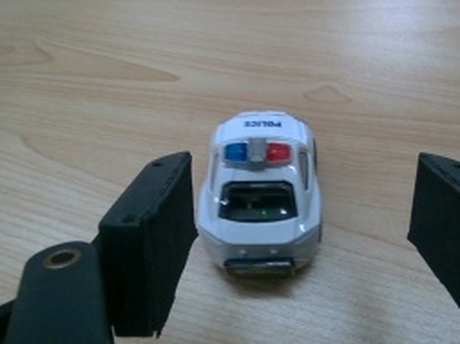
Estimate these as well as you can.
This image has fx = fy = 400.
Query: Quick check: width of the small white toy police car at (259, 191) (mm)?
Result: 38 mm.
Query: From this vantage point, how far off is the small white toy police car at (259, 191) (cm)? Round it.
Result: 12 cm.
